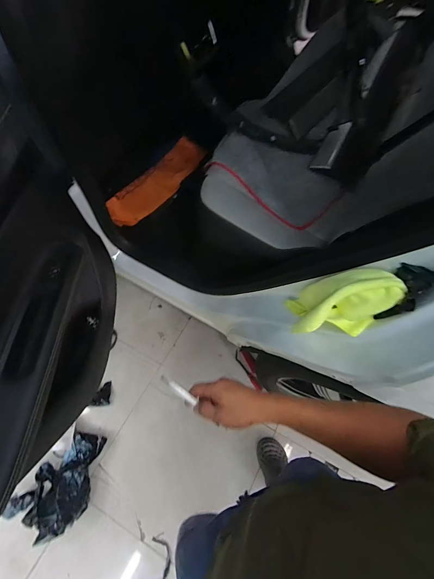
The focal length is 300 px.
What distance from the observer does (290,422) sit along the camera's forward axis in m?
0.441

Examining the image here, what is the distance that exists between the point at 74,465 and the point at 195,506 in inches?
21.08

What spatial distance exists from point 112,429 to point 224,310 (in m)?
0.812

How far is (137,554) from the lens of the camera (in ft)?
3.969

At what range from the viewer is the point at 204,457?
4.285 feet

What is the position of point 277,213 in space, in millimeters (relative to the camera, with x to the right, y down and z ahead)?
(197, -250, 999)

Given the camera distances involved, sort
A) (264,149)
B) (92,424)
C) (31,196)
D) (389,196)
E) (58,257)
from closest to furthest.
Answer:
(31,196), (58,257), (389,196), (264,149), (92,424)

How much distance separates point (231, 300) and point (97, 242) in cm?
45.8

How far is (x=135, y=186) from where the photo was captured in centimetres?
141.0

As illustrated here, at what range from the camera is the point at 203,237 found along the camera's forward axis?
101.9 cm

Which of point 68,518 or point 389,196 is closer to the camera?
point 389,196

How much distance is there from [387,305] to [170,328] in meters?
1.201

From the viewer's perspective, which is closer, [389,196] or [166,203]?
[389,196]

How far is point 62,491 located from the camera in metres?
1.232

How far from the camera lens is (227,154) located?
3.402 feet

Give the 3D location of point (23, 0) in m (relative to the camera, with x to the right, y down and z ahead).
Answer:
(-0.375, -0.561, 0.591)

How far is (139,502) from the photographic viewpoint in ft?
4.218

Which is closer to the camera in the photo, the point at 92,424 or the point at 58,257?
the point at 58,257

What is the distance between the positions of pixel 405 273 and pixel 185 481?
4.026 feet

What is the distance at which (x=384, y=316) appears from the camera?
547mm

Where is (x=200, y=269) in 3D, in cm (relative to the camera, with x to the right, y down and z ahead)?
(-5.7, -7.2, 107.5)

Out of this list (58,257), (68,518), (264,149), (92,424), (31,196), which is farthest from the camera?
(92,424)

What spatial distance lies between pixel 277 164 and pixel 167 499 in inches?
54.95
